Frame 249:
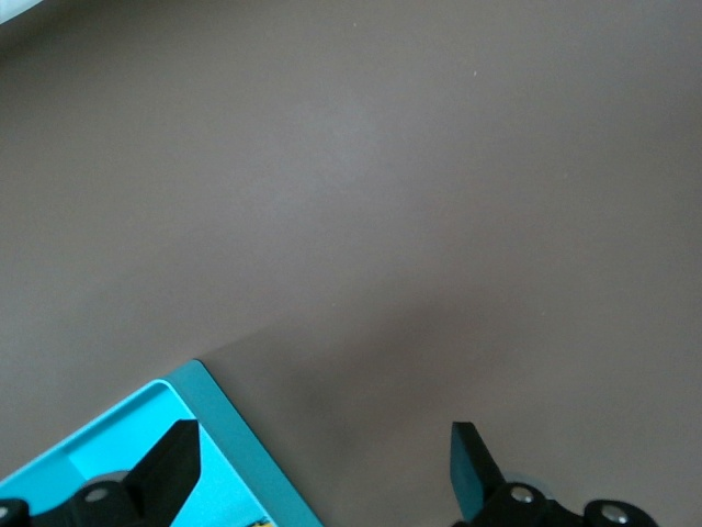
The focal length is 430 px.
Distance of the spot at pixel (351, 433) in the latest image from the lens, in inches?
21.8
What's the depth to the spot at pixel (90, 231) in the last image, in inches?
20.5
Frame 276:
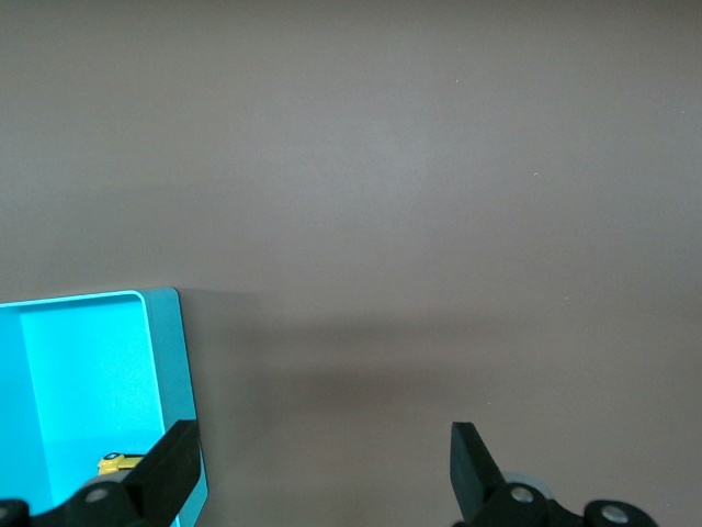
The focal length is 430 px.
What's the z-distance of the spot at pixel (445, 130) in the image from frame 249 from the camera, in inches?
20.0
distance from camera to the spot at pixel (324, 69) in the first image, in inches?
19.7
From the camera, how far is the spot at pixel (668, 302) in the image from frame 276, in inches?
21.5
